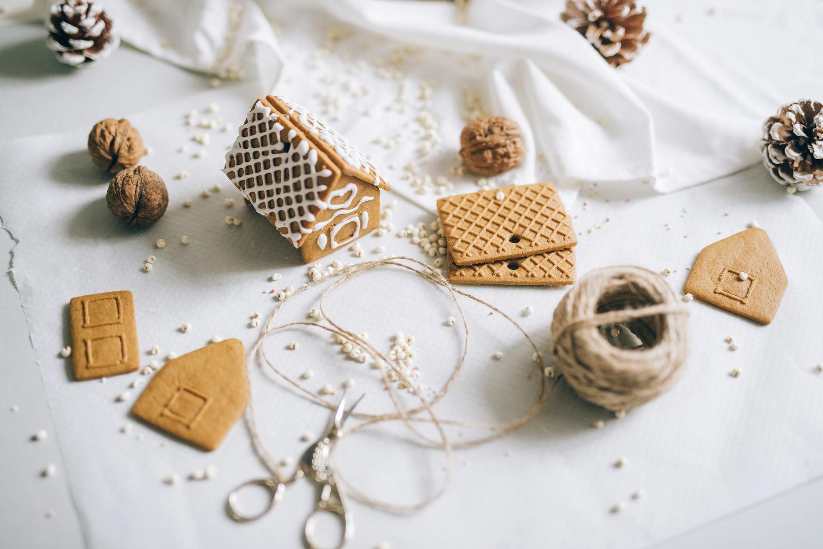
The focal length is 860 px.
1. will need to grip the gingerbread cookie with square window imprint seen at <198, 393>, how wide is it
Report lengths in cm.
5.2 cm.
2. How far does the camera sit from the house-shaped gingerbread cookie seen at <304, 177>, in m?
0.502 m.
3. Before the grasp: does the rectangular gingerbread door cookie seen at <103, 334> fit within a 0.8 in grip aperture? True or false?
False.
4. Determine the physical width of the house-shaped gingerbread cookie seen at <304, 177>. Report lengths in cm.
6.7 cm.
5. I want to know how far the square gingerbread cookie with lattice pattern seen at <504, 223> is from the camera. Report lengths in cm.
55.0 cm.
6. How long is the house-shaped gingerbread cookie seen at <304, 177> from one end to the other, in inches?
3.9 in.
